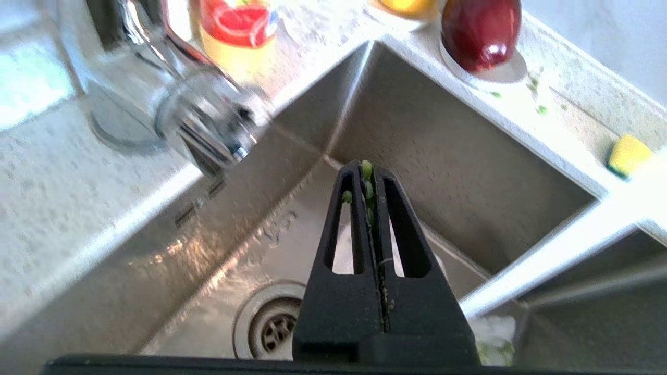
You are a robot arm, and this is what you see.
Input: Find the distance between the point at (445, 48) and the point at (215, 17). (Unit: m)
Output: 0.25 m.
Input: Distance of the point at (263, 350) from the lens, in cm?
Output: 43 cm.
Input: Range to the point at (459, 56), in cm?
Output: 36 cm.
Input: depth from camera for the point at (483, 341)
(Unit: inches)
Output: 19 in.
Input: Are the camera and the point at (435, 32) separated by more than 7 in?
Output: Yep.
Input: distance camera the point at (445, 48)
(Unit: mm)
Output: 373 mm.
